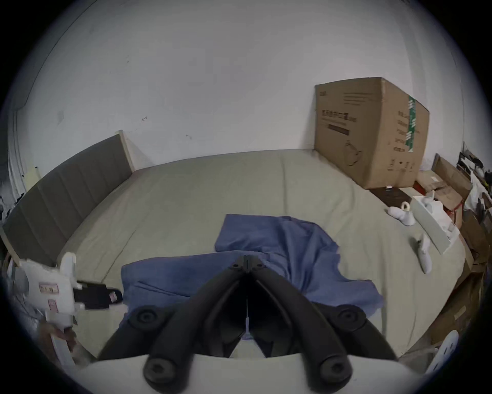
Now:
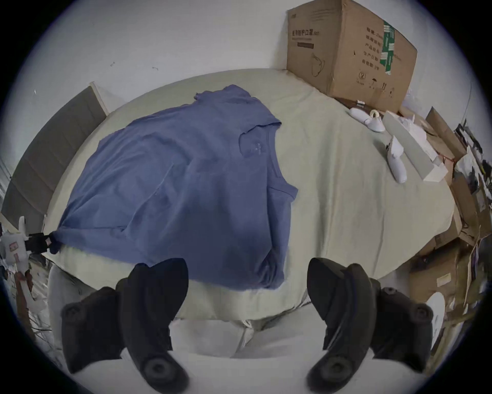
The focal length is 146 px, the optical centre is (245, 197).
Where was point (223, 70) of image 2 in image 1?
[256, 151]
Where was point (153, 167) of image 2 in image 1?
hidden
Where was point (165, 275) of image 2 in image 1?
on the gripper
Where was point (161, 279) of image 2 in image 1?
on the gripper
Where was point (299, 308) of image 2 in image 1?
out of view
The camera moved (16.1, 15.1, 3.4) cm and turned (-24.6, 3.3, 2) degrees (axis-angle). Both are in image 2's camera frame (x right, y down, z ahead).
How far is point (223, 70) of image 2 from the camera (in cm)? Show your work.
In image 1: (256, 151)
Lens distortion: too large to triangulate
Depth by eye ≈ 74.9 cm
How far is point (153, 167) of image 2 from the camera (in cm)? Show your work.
In image 1: hidden, so can't triangulate
Depth by eye ≈ 24.9 cm
